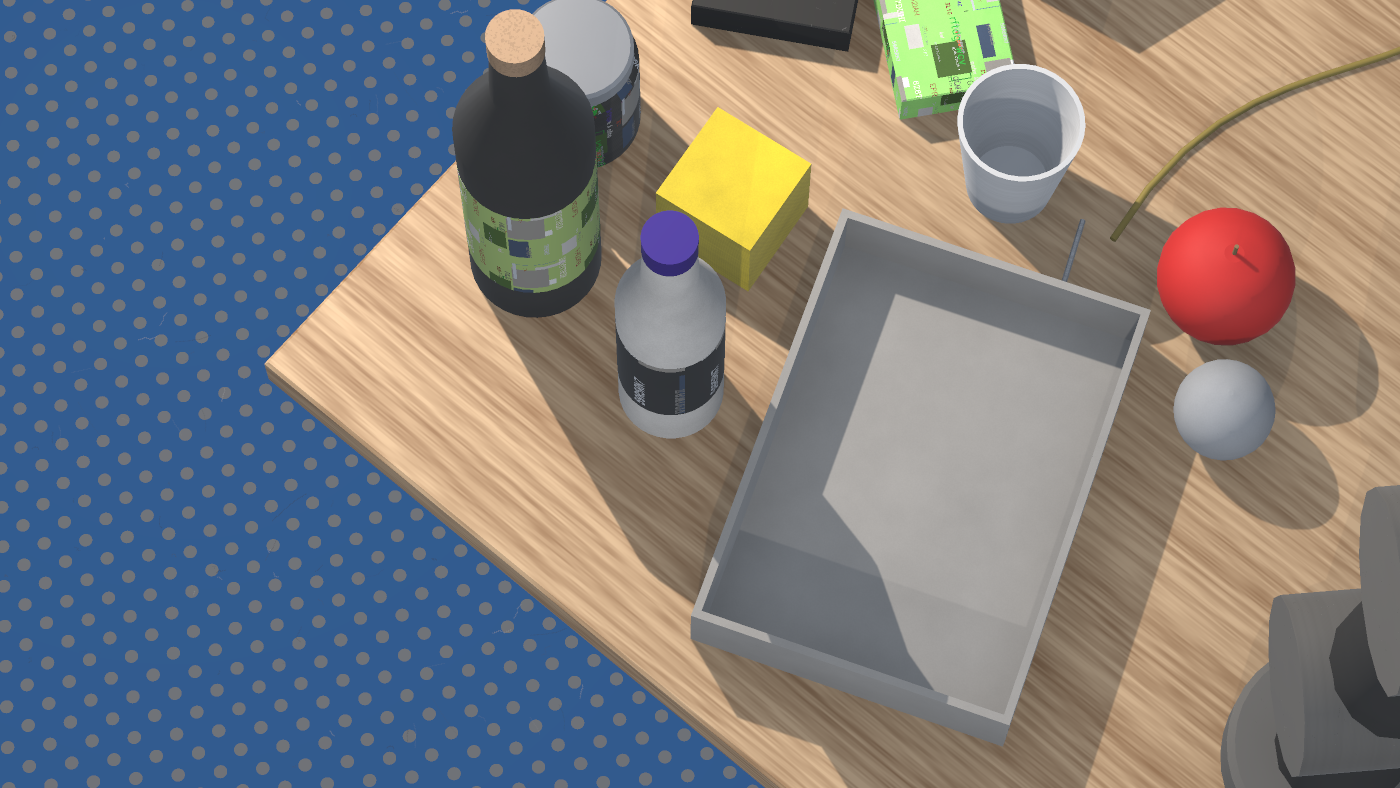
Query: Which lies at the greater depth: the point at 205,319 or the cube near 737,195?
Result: the point at 205,319
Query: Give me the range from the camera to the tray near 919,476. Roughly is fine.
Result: approx. 222 cm
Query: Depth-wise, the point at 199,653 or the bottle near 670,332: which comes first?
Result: the bottle near 670,332
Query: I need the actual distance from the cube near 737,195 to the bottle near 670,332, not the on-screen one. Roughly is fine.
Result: approx. 15 cm
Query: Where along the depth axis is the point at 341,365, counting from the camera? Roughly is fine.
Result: approx. 224 cm
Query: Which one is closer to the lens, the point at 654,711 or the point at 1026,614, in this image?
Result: the point at 1026,614
